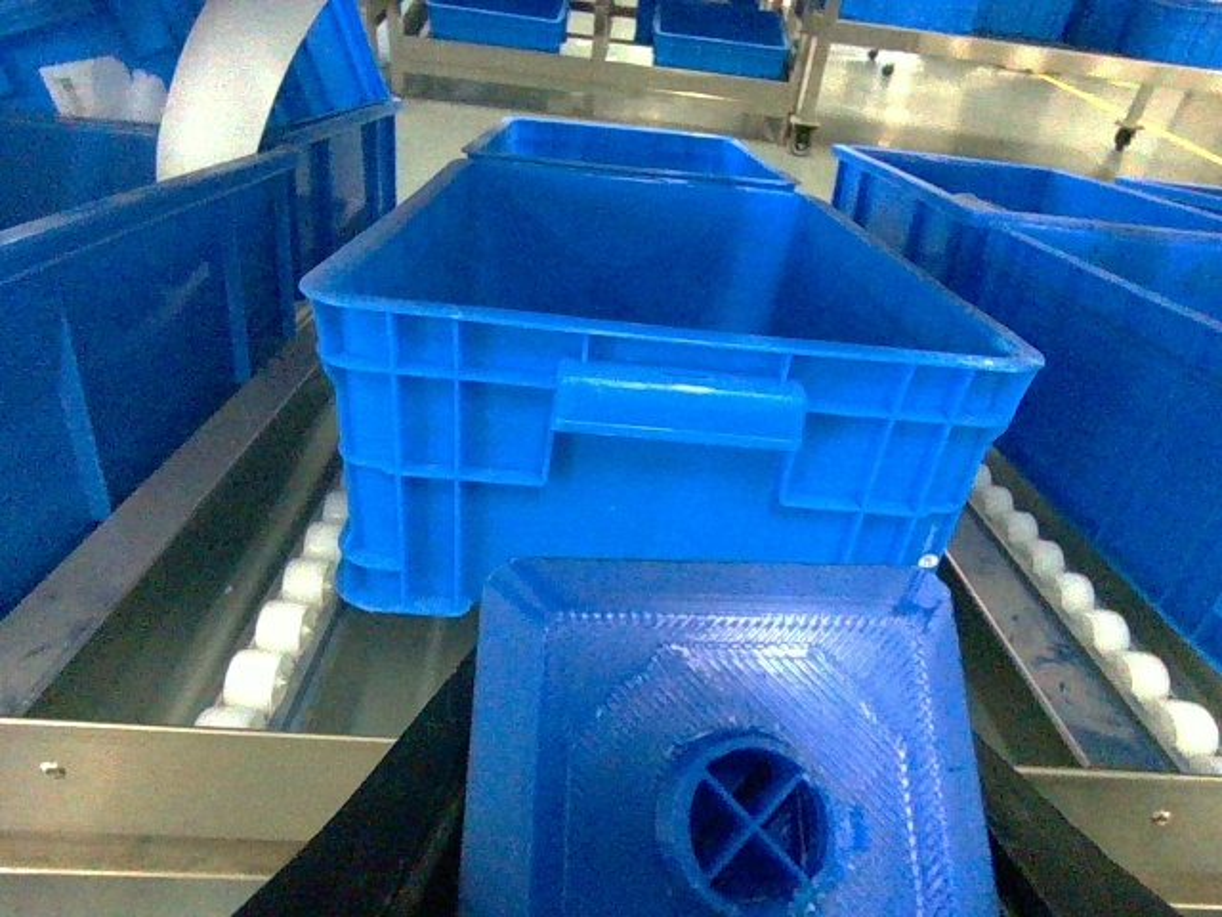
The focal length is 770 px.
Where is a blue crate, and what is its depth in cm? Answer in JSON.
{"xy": [739, 736], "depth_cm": 6.2}
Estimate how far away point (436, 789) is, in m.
0.066
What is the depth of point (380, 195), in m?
1.004
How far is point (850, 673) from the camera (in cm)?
6.5
